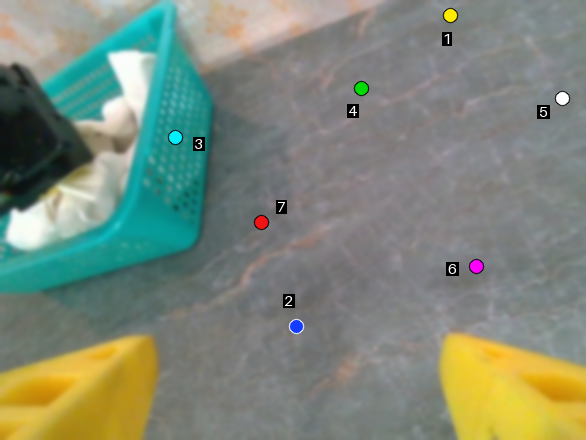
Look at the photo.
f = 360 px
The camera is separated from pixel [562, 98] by 23 centimeters.
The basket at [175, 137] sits 32 centimeters from the camera.
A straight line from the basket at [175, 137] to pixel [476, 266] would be 26 centimeters long.
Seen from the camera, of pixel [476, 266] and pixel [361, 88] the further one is pixel [361, 88].
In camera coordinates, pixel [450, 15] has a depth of 31 centimeters.
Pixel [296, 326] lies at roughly 26 centimeters from the camera.
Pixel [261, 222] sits 32 centimeters from the camera.
